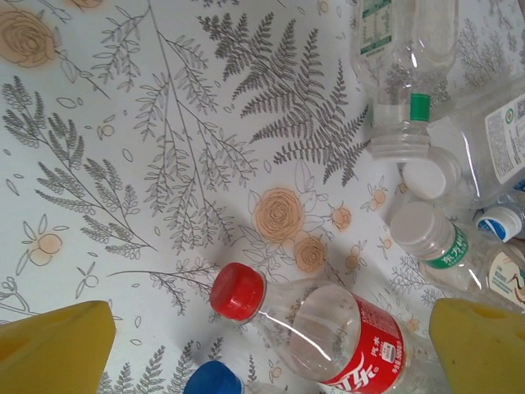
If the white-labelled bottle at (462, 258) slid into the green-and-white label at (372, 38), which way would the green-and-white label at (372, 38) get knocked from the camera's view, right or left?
left
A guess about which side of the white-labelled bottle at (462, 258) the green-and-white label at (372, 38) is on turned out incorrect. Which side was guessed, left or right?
right
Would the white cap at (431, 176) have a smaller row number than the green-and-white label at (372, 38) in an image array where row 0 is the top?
no
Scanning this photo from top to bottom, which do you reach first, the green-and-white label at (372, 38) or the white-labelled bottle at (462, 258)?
the green-and-white label
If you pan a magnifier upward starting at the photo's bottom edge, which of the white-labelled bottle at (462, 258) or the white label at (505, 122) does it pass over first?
the white-labelled bottle
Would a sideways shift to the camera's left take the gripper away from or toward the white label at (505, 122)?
away from
